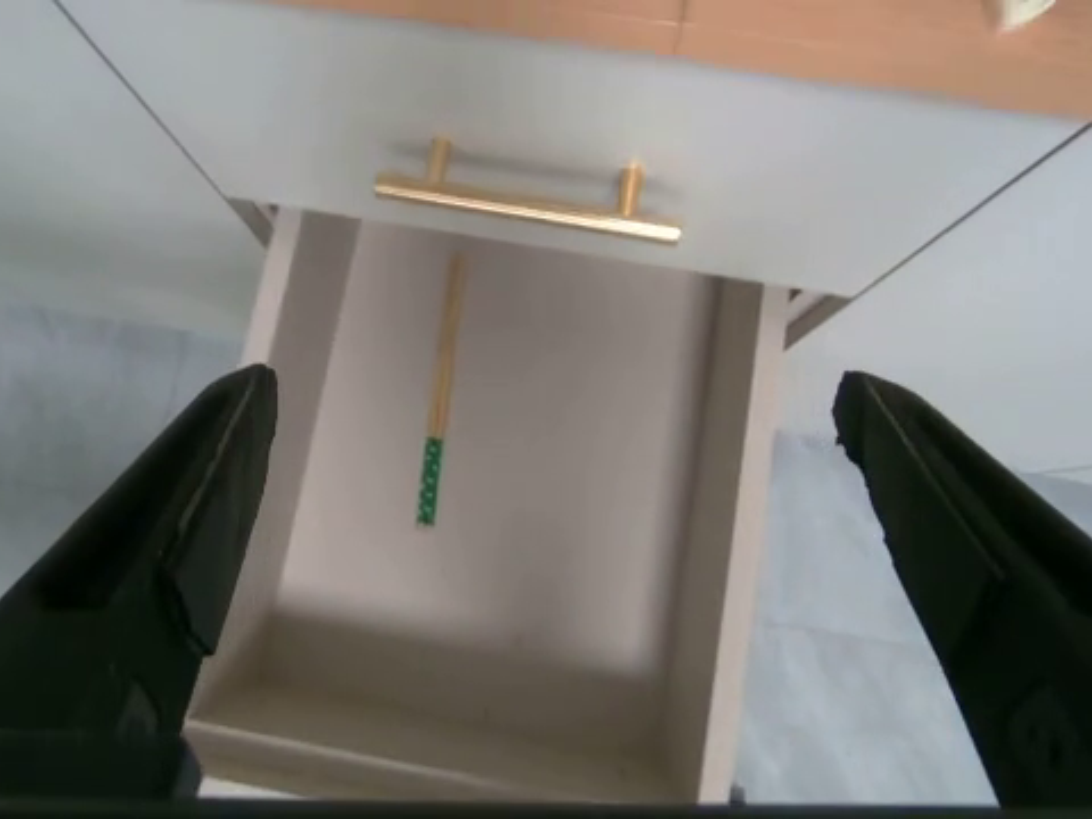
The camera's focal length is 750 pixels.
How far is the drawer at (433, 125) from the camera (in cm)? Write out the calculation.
Physical size ≈ 38.0 cm
Edges: (124, 76), (969, 210)
Size in pixels = √((969 − 124)² + (210 − 76)²) = 856 px
Distance = focal length × physical size ÷ size in pixels = 750 × 38.0 ÷ 856 = 33.3 cm
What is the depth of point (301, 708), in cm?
55.4
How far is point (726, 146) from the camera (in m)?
0.307
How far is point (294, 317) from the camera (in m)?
0.507
